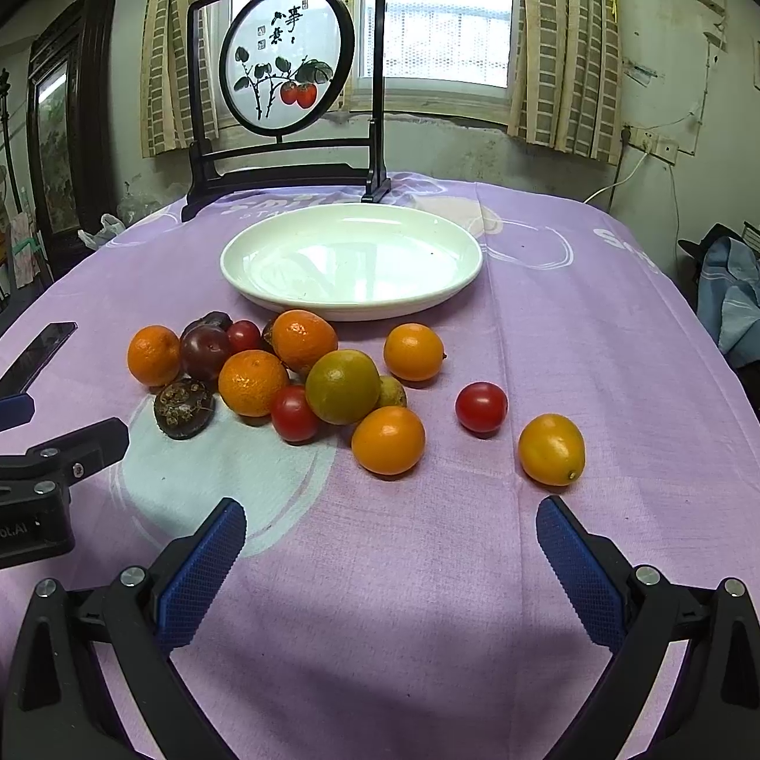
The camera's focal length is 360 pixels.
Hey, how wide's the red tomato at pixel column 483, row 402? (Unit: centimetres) 3.0 centimetres
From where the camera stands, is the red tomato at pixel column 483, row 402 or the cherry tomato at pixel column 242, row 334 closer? the red tomato
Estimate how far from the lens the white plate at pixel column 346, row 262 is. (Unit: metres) 0.351 metres
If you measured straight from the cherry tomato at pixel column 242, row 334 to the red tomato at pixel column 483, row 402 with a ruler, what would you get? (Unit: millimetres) 172 millimetres
